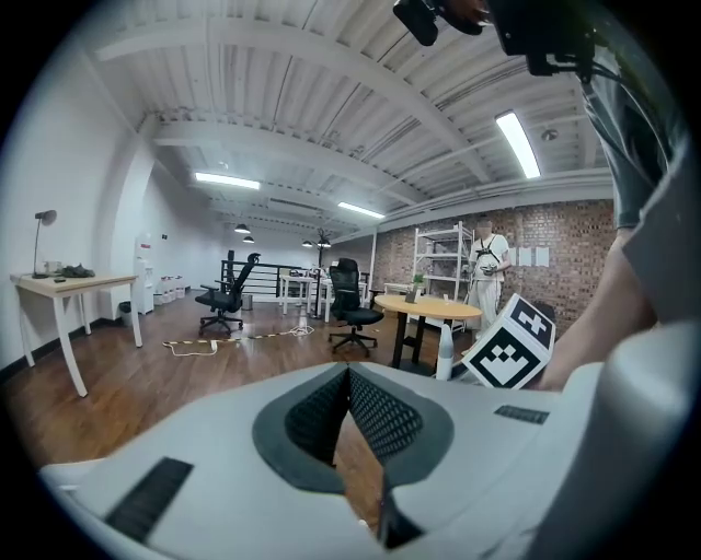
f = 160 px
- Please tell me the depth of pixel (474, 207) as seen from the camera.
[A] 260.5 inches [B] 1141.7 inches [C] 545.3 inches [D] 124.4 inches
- D
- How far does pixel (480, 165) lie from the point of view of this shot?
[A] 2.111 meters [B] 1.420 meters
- A
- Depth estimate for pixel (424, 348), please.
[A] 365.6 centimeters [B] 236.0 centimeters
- B
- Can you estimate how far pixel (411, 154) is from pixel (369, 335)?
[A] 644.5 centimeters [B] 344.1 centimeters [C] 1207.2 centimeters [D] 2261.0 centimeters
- B
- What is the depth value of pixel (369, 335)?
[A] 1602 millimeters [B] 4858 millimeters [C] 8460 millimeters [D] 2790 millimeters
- D
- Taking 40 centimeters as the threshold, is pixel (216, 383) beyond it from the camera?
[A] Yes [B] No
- A
